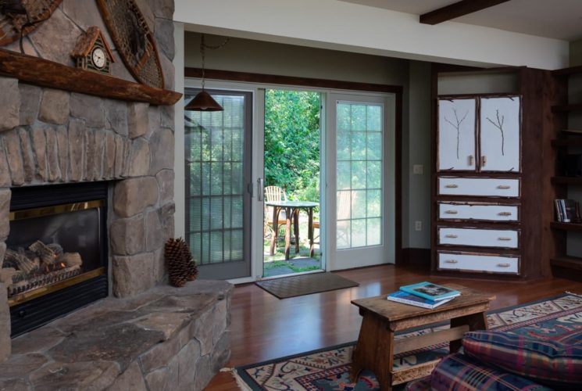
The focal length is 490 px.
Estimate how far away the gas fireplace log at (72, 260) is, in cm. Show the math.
Opposite edges: (59, 260), (82, 260)
Physical size ≈ 11.6 cm
Size in pixels = 82 - 59 = 23 px
Distance = focal length · physical size / size in pixels = 490 · 11.6 / 23 = 247.1 cm
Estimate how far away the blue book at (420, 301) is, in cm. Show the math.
Opposite edges: (387, 295), (448, 301)
Physical size ≈ 32.4 cm
Size in pixels = √((448 - 387)² + (301 - 295)²) = 61 px
Distance = focal length · physical size / size in pixels = 490 · 32.4 / 61 = 260.3 cm
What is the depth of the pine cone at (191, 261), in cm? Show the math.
Opposite edges: (185, 241), (189, 281)
Physical size ≈ 24.6 cm
Size in pixels = √((189 - 185)² + (281 - 241)²) = 40 px
Distance = focal length · physical size / size in pixels = 490 · 24.6 / 40 = 301.4 cm
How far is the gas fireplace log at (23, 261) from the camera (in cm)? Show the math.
Opposite edges: (5, 254), (38, 266)
Physical size ≈ 16.0 cm
Size in pixels = √((38 - 5)² + (266 - 254)²) = 35 px
Distance = focal length · physical size / size in pixels = 490 · 16.0 / 35 = 224.0 cm
